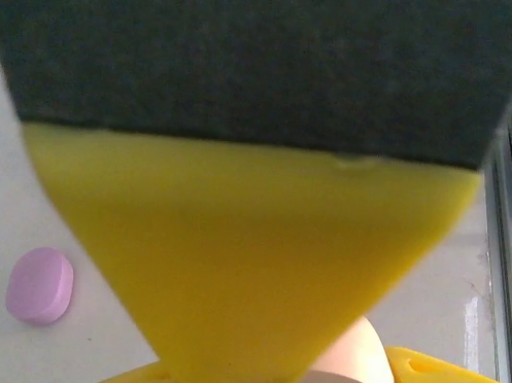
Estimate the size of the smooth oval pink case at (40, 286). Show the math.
Physical span ≈ 5.9 cm
Opposite edges: (32, 322), (49, 248)
Apparent span = √((49 − 32)² + (322 − 248)²) = 76 px
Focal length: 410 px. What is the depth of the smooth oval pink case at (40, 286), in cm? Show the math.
Depth = focal length × physical span ÷ apparent span = 410 × 5.9 ÷ 76 = 31.8 cm
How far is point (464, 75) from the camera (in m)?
0.032
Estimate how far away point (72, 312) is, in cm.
31.7
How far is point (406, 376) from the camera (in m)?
0.075
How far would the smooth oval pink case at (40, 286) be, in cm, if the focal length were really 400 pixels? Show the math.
Depth = focal length × physical span ÷ apparent span = 400 × 5.9 ÷ 76 = 31.1 cm
